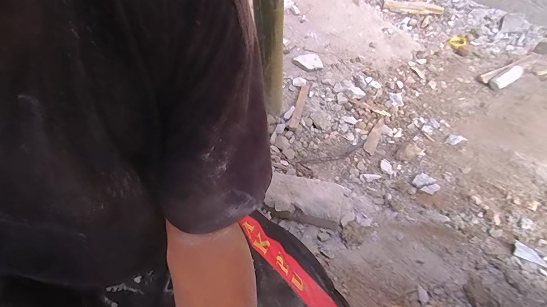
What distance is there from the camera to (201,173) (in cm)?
23.9

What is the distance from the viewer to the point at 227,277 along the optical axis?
29.3cm

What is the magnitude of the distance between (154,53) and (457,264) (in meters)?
0.68

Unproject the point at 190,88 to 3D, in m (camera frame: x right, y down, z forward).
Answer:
(-0.055, -0.043, 0.184)

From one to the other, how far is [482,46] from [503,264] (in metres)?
0.78

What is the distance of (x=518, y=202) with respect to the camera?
644mm

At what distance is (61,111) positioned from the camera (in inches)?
6.13

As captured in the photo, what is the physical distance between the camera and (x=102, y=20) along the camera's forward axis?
0.14m

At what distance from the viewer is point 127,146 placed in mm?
191

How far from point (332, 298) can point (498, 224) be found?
0.43 metres

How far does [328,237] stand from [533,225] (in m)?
0.45

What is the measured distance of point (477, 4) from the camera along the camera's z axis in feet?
3.44

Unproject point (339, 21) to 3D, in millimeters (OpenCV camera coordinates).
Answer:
(264, -530, 1115)

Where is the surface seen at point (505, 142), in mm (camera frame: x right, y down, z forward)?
(610, -30, 731)

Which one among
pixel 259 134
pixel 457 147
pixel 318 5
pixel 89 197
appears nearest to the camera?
pixel 89 197

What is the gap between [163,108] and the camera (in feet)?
0.60

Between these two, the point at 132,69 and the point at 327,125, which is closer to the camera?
the point at 132,69

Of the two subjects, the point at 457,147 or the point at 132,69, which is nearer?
the point at 132,69

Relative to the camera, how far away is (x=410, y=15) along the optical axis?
1122mm

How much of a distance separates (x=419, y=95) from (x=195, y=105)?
2.953 ft

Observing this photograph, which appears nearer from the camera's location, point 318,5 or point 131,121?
point 131,121

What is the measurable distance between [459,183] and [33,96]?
0.80m

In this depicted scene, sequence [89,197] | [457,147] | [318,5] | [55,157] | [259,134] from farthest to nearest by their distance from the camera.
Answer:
[318,5], [457,147], [259,134], [89,197], [55,157]
